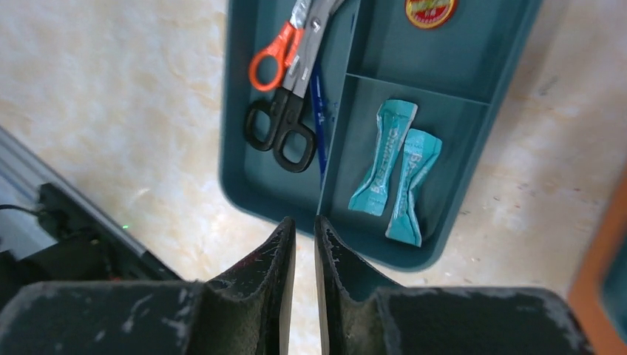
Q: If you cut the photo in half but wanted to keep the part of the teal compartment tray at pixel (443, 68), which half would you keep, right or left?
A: right
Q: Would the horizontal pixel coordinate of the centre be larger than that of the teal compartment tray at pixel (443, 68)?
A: no
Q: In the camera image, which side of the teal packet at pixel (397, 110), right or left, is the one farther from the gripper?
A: right
